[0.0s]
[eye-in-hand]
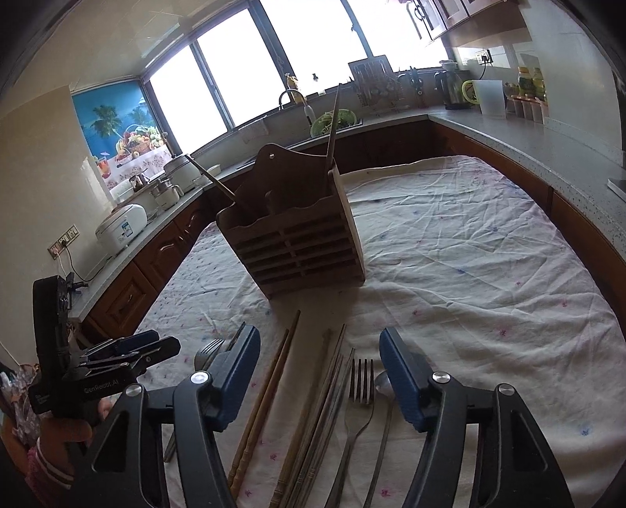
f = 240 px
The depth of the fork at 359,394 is 18.4 cm.
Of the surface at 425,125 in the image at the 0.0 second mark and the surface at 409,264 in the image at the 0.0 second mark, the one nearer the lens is the surface at 409,264 in the image at the 0.0 second mark.
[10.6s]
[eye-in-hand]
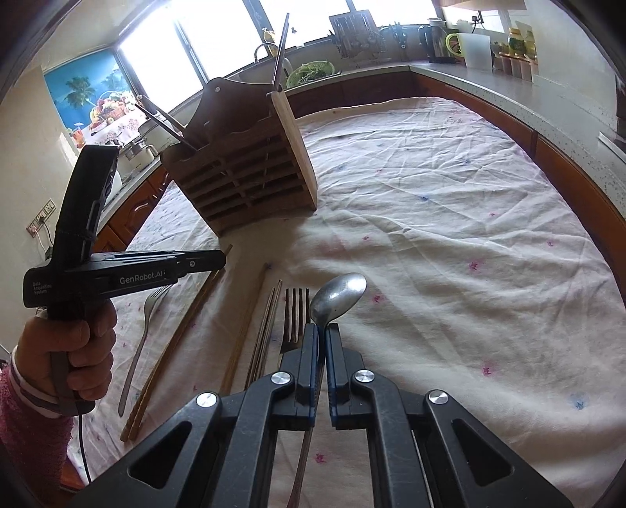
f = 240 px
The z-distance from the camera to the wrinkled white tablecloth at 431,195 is 21.7 cm.
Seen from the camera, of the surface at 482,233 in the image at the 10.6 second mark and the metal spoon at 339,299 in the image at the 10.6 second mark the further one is the surface at 482,233 in the image at the 10.6 second mark.
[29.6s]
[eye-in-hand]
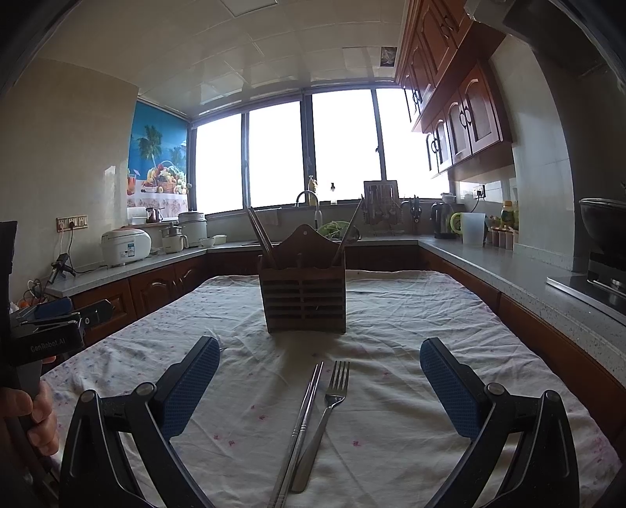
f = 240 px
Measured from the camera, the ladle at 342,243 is 41.9 cm away.
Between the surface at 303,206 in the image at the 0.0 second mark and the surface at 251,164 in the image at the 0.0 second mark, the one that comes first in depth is the surface at 303,206 in the image at the 0.0 second mark.
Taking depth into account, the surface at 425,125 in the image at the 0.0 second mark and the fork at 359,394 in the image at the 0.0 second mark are 123.2 cm apart.
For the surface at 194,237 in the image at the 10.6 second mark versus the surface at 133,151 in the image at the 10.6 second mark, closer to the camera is the surface at 194,237 in the image at the 10.6 second mark.
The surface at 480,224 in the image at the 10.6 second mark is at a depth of 17.5 cm.
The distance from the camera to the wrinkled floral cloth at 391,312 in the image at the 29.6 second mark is 46.3 cm.
